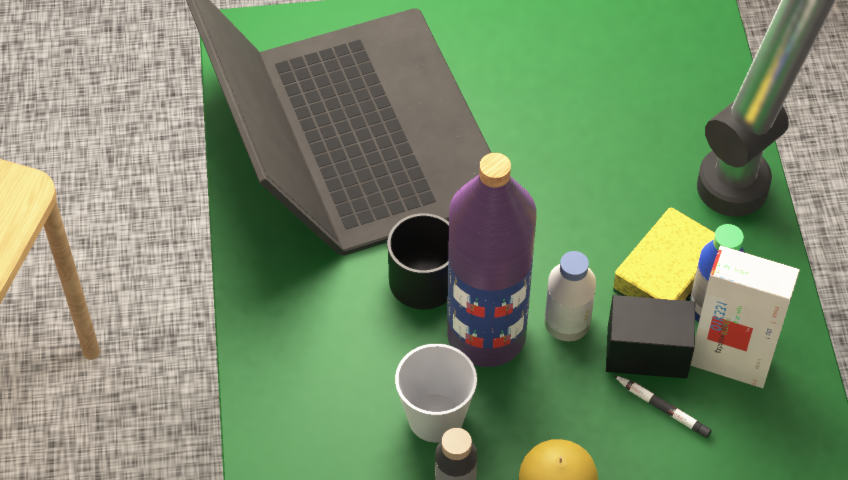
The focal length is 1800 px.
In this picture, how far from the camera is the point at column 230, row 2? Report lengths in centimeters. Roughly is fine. 338 cm
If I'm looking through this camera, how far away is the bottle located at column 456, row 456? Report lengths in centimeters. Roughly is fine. 182 cm
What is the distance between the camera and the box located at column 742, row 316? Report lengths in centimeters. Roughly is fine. 187 cm
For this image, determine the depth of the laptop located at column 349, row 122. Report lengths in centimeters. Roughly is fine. 216 cm
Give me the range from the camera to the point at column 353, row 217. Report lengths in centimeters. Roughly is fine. 208 cm
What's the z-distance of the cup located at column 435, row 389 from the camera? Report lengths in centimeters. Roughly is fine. 195 cm
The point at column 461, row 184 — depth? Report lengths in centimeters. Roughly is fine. 210 cm
